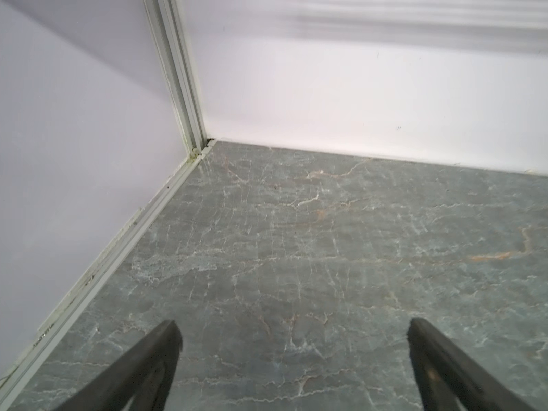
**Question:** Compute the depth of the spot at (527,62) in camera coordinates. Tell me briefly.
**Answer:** The camera depth at the spot at (527,62) is 314 millimeters.

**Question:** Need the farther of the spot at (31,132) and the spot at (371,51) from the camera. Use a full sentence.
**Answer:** Comparing the spot at (31,132) with the spot at (371,51), the object at greater depth is the spot at (371,51).

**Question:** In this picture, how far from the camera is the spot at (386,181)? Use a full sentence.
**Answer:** From where the picture was taken, the spot at (386,181) is about 366 millimeters away.

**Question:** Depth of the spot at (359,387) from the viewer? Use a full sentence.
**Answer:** The distance between the lens and the spot at (359,387) is 184 millimeters.

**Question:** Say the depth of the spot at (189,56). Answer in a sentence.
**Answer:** The distance between the camera and the spot at (189,56) comes out to 411 millimeters.

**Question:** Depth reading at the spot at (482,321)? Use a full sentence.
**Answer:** Along the camera's viewing axis, the spot at (482,321) is 211 millimeters out.

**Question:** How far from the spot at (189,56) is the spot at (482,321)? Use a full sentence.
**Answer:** The Euclidean distance from the spot at (482,321) to the spot at (189,56) measures 531 millimeters.

